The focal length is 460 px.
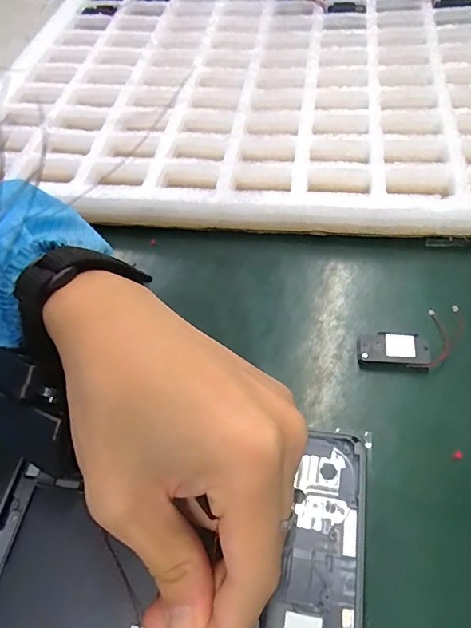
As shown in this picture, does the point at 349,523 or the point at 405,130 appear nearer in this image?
the point at 349,523

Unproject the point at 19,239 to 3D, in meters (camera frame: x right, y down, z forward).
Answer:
(-0.110, -0.039, 0.238)

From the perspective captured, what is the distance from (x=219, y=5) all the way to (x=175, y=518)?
532mm

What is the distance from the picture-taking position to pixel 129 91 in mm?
416

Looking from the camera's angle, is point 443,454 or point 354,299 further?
point 354,299

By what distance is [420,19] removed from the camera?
0.44 metres

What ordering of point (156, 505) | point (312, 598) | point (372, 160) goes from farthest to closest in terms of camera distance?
1. point (372, 160)
2. point (312, 598)
3. point (156, 505)

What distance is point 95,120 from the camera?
39.8 centimetres

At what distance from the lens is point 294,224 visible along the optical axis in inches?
12.77

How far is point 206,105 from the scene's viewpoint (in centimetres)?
39.7

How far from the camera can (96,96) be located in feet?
1.37

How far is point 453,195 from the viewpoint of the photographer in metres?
0.30

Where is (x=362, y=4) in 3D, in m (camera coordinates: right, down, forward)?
(0.138, -0.335, 0.469)

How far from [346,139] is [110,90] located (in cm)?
22.3

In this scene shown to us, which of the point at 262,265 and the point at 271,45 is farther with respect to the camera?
the point at 271,45

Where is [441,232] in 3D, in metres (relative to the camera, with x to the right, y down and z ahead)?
(0.142, -0.057, 0.304)

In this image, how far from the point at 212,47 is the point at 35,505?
43.3 centimetres

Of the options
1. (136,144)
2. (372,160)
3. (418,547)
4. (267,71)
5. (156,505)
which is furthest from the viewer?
(267,71)

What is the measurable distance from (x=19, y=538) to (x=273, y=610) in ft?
0.40

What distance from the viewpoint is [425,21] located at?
1.424ft

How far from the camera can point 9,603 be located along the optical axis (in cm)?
21.4

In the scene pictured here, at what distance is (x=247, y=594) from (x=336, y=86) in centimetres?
38.8

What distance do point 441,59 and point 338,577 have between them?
16.39 inches
